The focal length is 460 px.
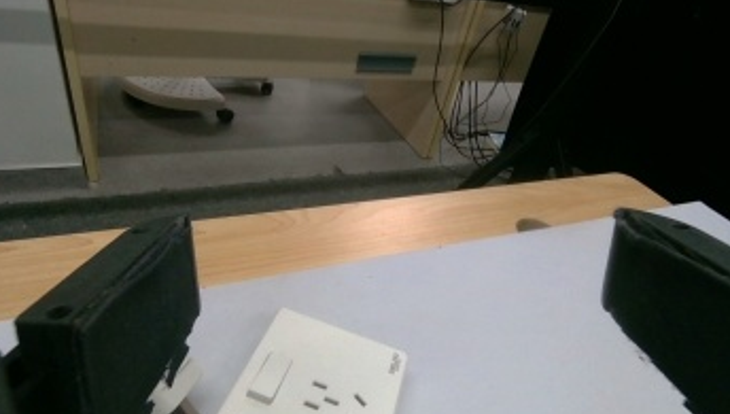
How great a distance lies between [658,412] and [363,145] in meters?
1.606

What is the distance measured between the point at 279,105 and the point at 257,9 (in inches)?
29.50

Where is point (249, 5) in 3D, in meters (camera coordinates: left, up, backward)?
(0.319, 0.555, -1.244)

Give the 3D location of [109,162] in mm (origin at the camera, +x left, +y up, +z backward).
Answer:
(812, 141, -1424)

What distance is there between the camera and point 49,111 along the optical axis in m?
1.143

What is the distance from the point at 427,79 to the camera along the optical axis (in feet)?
5.382

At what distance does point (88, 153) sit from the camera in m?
1.256

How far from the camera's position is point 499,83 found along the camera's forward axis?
1.773 m

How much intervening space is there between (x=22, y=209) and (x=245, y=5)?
2.656 ft

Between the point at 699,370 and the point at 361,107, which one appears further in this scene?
the point at 361,107

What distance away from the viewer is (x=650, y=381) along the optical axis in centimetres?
33.7

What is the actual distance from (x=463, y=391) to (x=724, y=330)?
0.250 metres

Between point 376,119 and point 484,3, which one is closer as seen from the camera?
point 484,3

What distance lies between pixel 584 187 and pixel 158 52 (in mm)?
1125

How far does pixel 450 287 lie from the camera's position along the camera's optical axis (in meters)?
0.371

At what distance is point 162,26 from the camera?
3.897ft

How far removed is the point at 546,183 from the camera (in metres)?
0.592

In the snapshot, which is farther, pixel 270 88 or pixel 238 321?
pixel 270 88

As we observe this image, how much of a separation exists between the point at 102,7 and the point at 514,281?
46.68 inches

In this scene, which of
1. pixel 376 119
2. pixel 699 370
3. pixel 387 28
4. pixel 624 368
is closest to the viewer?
pixel 699 370

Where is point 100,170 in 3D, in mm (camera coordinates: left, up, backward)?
(812, 111, -1378)

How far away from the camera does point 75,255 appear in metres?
0.342

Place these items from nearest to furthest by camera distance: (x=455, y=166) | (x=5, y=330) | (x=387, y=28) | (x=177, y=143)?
(x=5, y=330), (x=387, y=28), (x=177, y=143), (x=455, y=166)
